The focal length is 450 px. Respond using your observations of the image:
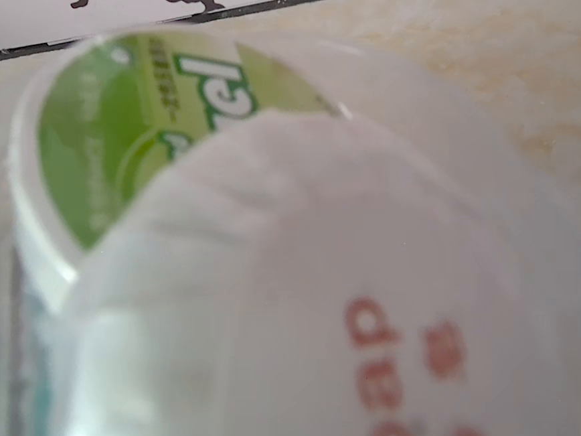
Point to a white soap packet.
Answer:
[359, 315]

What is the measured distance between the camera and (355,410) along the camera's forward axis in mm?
59

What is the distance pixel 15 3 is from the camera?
48.3cm

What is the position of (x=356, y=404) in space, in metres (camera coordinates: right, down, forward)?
(0.007, 0.020, 0.059)

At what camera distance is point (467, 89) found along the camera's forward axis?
1.124 feet

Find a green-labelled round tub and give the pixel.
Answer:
(148, 119)

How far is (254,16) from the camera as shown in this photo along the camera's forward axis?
43.7cm

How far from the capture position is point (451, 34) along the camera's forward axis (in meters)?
0.37

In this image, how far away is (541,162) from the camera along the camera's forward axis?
0.997 ft

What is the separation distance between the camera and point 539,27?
35.6 centimetres

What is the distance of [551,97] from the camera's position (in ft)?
1.06
